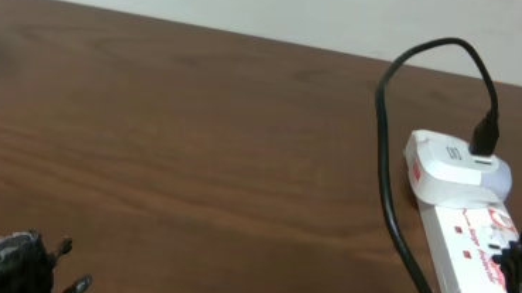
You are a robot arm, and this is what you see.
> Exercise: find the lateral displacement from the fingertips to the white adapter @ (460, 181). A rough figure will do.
Right by 14cm.
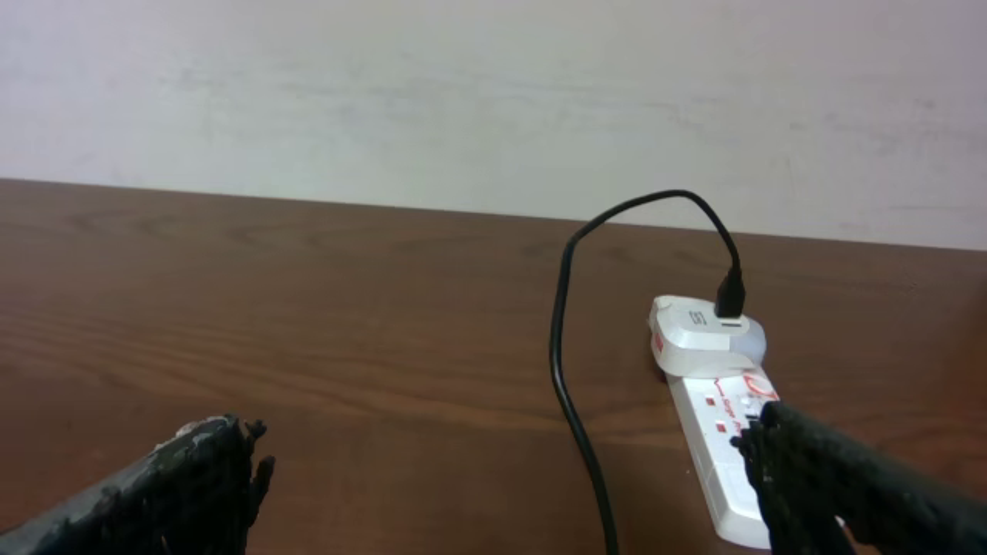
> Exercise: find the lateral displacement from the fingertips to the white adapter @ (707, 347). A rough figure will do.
Right by 14cm.
